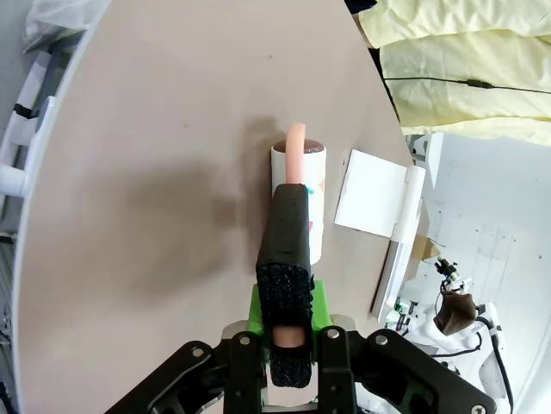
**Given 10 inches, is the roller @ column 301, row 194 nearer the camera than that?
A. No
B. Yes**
B.

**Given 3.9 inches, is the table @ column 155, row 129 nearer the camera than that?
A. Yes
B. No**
B.

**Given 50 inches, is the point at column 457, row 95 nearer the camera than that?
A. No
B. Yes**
B.

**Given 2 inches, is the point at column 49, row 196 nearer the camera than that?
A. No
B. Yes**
A.

